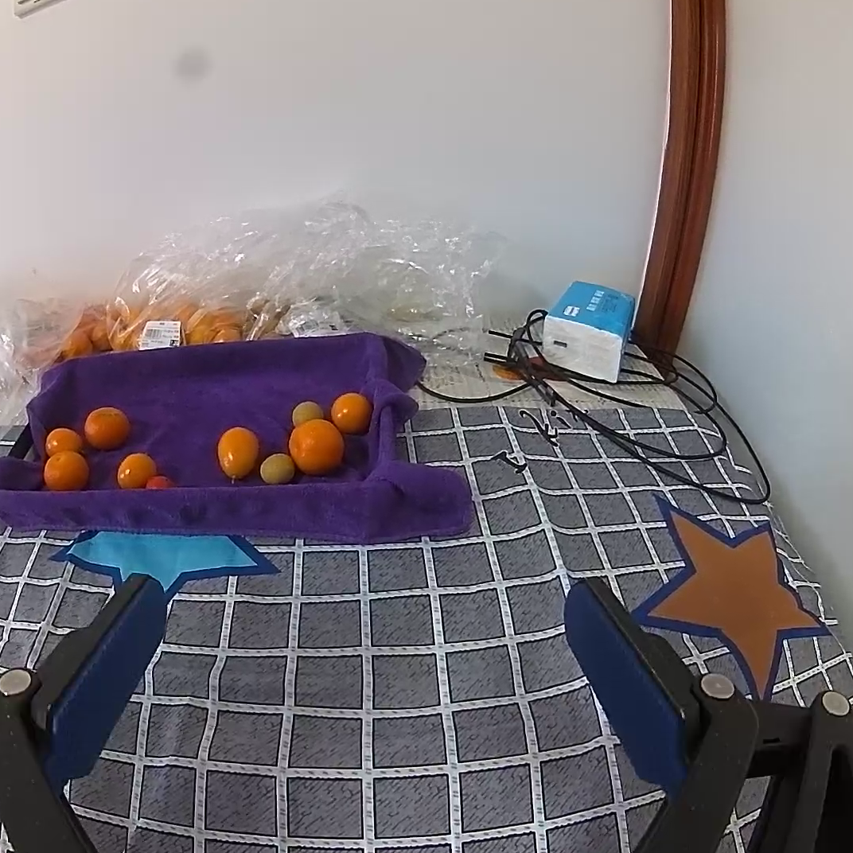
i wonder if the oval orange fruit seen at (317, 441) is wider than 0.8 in yep
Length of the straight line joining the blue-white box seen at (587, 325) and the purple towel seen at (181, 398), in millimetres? ~414 mm
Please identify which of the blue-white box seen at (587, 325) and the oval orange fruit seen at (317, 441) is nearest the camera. the oval orange fruit
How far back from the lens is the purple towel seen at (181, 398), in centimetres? ~45.3 cm
